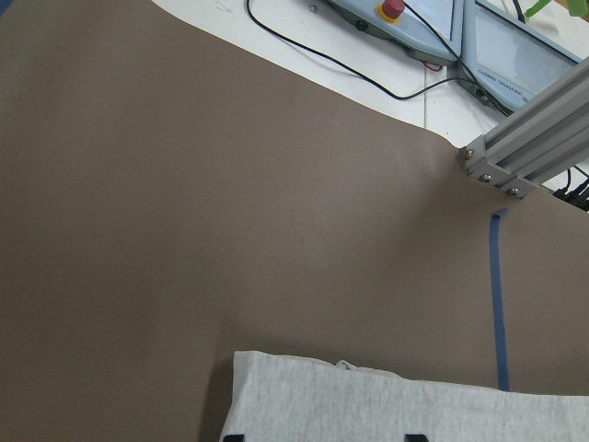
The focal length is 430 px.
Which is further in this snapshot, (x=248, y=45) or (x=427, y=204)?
(x=248, y=45)

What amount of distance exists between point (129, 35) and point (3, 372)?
0.752 ft

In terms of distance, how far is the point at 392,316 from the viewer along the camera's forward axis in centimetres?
29.4

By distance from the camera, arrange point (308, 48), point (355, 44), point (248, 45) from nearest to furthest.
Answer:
point (248, 45) → point (308, 48) → point (355, 44)

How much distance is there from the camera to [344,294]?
11.26 inches

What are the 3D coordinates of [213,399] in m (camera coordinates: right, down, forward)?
(-0.044, 0.093, 0.227)

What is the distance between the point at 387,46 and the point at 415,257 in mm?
402

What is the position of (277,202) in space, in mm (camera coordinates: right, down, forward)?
(-12, -15, 295)

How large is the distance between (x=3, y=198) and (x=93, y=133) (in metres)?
0.063

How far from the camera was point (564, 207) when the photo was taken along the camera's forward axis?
431 millimetres

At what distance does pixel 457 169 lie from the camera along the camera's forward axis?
1.259 ft

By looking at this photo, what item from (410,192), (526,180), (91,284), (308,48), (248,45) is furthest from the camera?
(308,48)

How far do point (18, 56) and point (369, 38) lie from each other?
464mm

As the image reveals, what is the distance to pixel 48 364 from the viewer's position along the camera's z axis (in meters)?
0.204

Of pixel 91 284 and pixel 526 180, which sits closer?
pixel 91 284

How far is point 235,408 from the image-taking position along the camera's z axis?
0.723 feet

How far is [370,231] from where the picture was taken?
1.040ft

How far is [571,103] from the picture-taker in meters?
0.301

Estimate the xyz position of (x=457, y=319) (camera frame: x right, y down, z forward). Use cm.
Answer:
(12.0, 7.1, 31.5)

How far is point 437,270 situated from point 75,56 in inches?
11.62

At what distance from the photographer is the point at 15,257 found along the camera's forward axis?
21.7 cm

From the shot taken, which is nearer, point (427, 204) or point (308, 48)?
point (427, 204)

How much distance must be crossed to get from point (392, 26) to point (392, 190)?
1.116 ft
